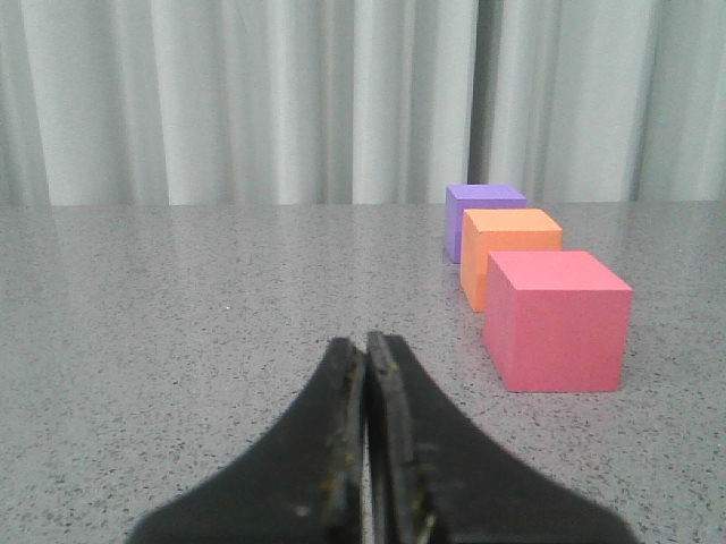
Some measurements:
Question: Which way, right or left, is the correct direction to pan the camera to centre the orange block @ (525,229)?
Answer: right

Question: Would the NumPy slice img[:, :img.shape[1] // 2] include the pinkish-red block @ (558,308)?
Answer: no

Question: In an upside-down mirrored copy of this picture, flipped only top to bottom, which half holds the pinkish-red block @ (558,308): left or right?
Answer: right

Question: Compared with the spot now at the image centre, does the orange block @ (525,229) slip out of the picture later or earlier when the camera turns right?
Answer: later

